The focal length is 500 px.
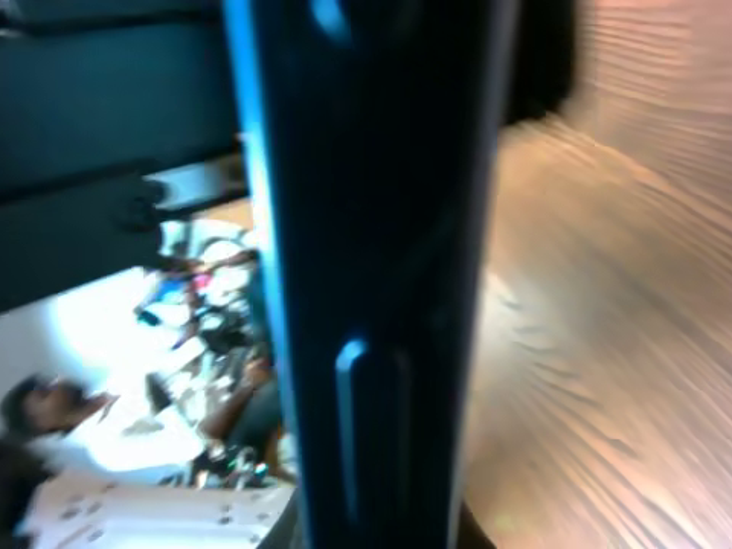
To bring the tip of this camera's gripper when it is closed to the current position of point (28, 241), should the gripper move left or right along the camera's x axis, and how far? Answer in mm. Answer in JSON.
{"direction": "left", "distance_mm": 70}

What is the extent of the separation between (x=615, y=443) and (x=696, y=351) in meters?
0.087

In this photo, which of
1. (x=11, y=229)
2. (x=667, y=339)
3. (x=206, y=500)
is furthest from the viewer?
(x=206, y=500)

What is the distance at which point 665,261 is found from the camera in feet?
1.059

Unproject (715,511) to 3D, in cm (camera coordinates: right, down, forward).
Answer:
(19.6, 13.3, 26.3)

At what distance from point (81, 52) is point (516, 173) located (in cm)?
46.6

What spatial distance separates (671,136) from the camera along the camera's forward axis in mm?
335

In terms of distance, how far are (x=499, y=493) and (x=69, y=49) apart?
0.454 m

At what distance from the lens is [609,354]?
1.157 feet

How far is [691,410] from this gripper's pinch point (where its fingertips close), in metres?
0.277

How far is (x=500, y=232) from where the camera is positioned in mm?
516

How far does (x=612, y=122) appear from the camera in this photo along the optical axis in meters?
0.391

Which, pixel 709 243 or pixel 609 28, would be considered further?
pixel 609 28

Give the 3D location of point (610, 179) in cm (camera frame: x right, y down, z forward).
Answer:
(19.6, -7.6, 38.2)

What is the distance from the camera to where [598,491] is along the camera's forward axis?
0.339 m

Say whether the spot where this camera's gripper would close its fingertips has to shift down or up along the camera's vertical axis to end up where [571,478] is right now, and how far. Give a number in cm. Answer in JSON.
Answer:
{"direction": "down", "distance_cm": 12.0}

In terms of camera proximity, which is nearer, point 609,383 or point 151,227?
point 151,227

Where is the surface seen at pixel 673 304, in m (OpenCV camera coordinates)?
(0.201, 0.020, 0.311)

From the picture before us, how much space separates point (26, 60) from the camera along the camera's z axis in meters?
0.095

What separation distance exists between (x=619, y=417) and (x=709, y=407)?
66 mm

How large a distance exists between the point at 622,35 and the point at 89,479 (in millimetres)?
540

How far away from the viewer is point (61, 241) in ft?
0.331

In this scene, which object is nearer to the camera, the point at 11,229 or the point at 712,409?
the point at 11,229

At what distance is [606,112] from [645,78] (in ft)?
0.132

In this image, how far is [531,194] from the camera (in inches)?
18.74

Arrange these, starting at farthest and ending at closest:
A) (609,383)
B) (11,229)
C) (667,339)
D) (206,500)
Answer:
(206,500), (609,383), (667,339), (11,229)

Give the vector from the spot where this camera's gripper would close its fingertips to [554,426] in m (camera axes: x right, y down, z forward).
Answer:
(0.147, 0.088, 0.296)
